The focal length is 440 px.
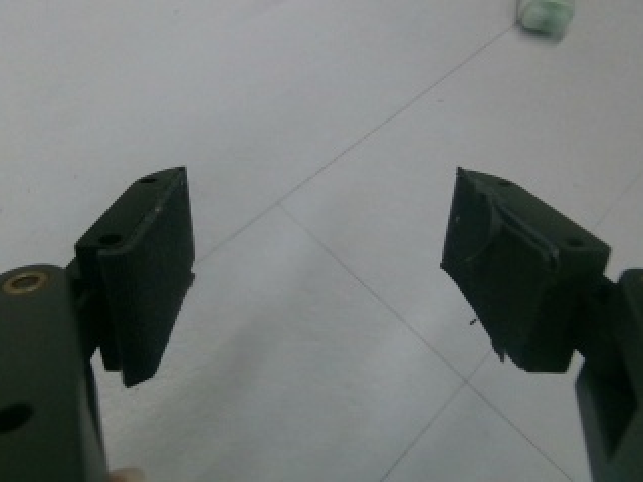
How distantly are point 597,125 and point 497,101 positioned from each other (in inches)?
1.78

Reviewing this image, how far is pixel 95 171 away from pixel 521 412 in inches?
7.02

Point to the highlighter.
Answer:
[545,15]

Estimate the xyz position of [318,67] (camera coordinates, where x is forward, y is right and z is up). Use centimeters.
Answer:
(21.1, -0.2, 8.4)

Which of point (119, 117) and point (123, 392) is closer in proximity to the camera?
point (123, 392)

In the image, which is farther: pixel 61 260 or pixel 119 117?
pixel 119 117

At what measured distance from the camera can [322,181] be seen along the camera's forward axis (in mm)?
179

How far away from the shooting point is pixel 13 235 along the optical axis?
15.4 cm

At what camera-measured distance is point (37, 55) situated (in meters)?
0.20

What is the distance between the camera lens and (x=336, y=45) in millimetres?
219

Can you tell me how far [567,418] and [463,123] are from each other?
124mm

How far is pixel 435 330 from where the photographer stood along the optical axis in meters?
0.15

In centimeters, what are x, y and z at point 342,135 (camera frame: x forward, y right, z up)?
(19.2, 0.9, 4.6)

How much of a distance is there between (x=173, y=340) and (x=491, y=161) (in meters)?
0.15

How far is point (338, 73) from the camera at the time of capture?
21.0 cm

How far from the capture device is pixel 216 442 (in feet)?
0.42

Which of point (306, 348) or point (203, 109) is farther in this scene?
point (203, 109)

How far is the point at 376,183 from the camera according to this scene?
18.1cm
